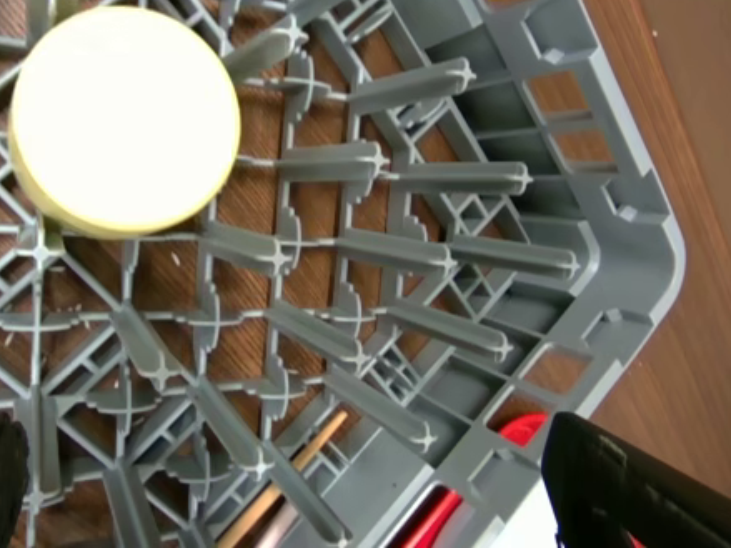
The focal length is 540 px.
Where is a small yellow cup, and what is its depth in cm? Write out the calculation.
Position in the image: (125, 124)
Edge pixels: (124, 7), (124, 237)
Span in the image = 237 − 7 = 230 px
Actual span ≈ 5.7 cm
Distance from the camera = focal length × actual span / span in the image = 540 × 5.7 / 230 = 13.4 cm
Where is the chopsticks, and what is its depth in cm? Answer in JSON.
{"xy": [318, 442], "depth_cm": 29.0}
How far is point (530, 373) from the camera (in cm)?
28.7
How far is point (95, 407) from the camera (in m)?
0.234
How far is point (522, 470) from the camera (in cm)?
25.1
